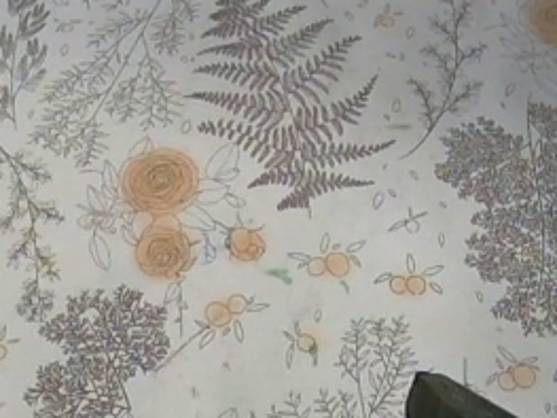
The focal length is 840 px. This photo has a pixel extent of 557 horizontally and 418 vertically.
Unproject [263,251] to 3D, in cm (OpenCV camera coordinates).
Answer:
(-0.8, 2.1, 39.7)

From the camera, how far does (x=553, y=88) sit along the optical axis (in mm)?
454

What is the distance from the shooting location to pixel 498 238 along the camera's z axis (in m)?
0.403

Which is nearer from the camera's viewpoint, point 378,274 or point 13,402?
point 13,402

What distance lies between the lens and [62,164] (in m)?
0.422

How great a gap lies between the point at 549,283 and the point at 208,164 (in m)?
0.170

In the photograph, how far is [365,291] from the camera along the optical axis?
0.387 m

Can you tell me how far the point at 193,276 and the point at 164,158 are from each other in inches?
2.79

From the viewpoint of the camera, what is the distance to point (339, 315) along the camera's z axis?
0.380 metres

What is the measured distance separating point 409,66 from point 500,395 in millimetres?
185

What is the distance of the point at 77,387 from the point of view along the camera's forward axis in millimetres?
357

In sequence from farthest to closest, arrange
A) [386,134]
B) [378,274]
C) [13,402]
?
[386,134], [378,274], [13,402]

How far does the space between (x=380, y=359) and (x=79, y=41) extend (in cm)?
24.5

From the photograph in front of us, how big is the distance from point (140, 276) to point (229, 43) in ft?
0.495

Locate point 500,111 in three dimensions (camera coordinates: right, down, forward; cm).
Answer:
(11.1, -4.8, 44.5)

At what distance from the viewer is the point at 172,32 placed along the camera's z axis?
1.549ft

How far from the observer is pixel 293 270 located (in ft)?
1.285

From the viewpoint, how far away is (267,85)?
45.2 cm

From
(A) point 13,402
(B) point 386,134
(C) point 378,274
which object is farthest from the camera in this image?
(B) point 386,134

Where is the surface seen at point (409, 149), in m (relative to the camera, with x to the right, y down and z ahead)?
(0.064, -0.029, 0.431)

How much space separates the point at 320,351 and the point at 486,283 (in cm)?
8.3

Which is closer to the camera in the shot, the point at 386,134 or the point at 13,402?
the point at 13,402
